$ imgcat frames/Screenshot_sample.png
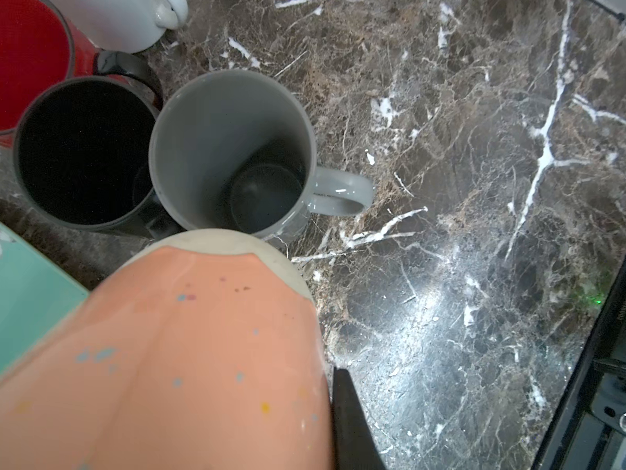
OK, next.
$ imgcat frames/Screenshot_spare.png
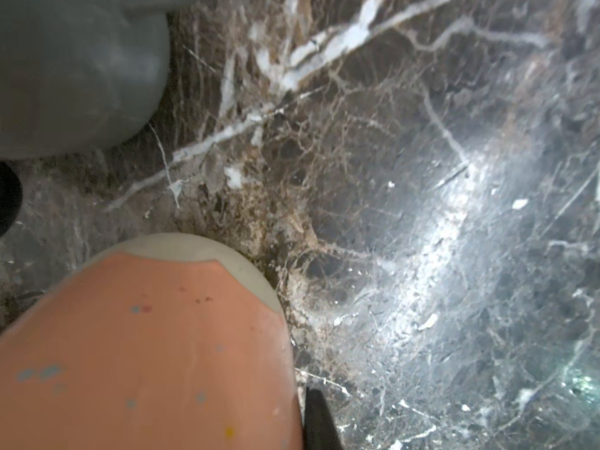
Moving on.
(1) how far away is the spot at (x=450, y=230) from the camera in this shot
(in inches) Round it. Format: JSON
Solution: {"result_in": 5}
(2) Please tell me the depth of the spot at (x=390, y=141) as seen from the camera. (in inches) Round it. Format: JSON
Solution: {"result_in": 5}
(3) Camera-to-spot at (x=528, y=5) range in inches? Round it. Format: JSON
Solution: {"result_in": 4}
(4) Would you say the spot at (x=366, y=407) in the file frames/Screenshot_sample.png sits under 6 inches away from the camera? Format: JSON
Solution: {"result": false}
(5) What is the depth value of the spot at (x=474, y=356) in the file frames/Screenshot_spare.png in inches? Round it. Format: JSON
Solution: {"result_in": 5}
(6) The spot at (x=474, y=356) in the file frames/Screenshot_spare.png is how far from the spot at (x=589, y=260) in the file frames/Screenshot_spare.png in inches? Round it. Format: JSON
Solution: {"result_in": 2}
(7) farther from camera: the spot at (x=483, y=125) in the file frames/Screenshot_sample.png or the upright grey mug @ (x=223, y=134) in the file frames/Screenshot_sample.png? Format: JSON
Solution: {"result": "spot at (x=483, y=125) in the file frames/Screenshot_sample.png"}
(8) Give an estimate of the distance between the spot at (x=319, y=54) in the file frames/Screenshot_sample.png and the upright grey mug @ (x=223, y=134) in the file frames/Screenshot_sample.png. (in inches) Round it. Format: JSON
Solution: {"result_in": 6}
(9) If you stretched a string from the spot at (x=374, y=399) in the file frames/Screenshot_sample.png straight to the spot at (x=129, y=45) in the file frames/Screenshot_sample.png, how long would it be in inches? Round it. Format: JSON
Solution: {"result_in": 14}
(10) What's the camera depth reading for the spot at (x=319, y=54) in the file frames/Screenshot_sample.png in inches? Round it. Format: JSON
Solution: {"result_in": 10}
